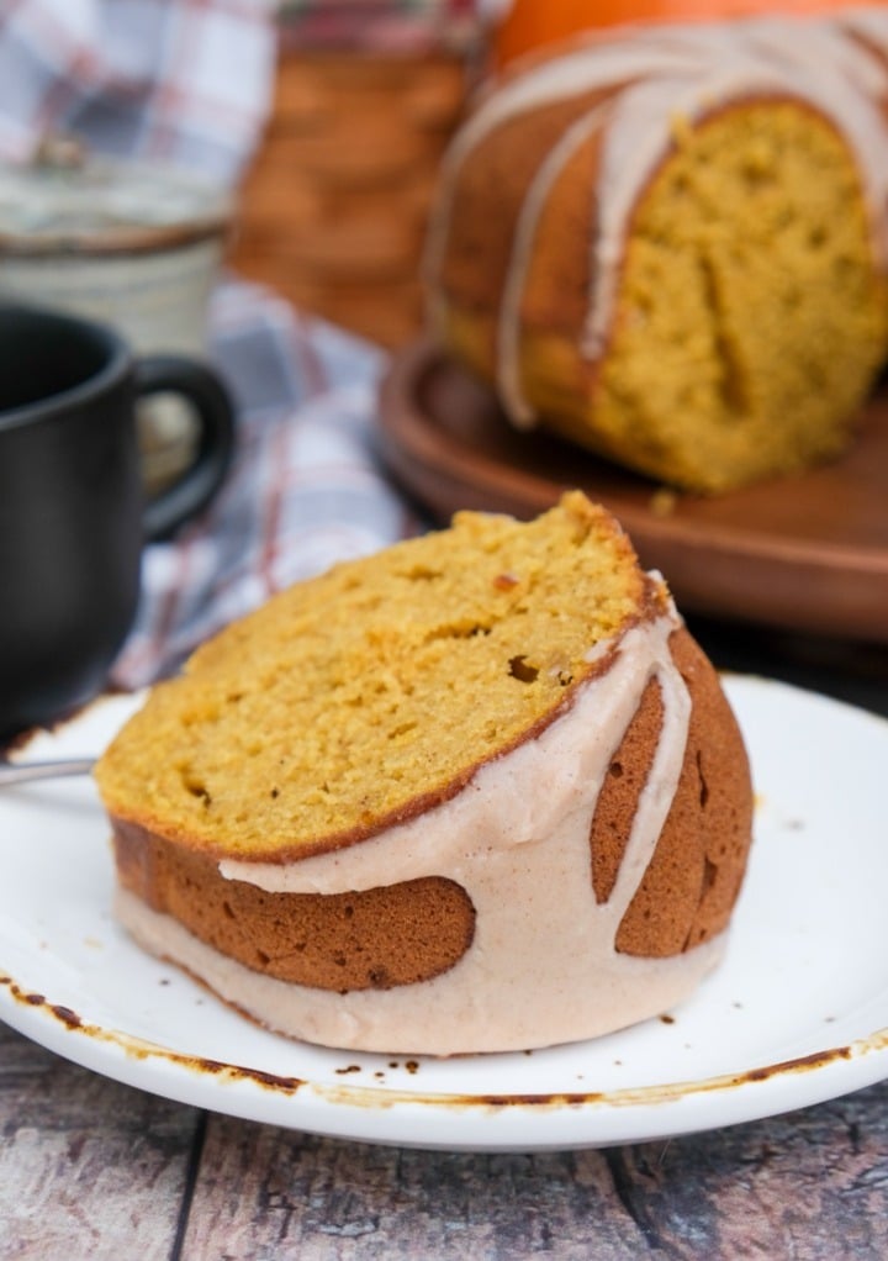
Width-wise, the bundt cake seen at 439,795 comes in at 9 cm.
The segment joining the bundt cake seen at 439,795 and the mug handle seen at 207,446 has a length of 25 cm.
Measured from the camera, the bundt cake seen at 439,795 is 35 cm away.
